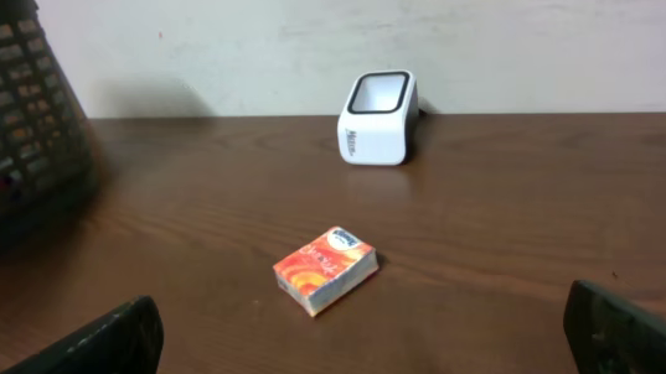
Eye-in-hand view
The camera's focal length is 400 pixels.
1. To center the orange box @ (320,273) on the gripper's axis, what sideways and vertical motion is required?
Left 1.1 in; down 5.2 in.
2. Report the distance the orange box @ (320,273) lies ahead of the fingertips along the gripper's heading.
About 7.5 in.
